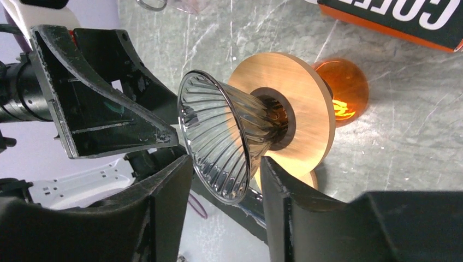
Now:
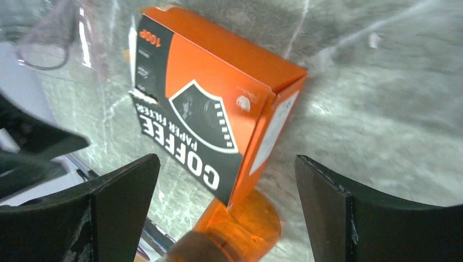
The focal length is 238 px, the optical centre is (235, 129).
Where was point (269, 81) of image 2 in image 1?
out of view
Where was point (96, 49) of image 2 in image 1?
out of view
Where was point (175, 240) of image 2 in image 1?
hidden
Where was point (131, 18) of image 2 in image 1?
out of view
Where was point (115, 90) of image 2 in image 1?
[201, 25]
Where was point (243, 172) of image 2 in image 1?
out of view
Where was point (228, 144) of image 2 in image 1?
out of view
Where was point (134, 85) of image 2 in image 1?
out of view
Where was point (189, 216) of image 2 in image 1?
hidden
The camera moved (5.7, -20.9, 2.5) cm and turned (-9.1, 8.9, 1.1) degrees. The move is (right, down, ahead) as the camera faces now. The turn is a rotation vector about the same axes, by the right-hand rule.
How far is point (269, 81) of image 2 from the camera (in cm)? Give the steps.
In image 1: out of view, so can't triangulate
Depth by eye ≈ 14.7 cm
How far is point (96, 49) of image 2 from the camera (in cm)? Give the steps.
In image 1: out of view, so can't triangulate
Depth by eye ≈ 36.6 cm
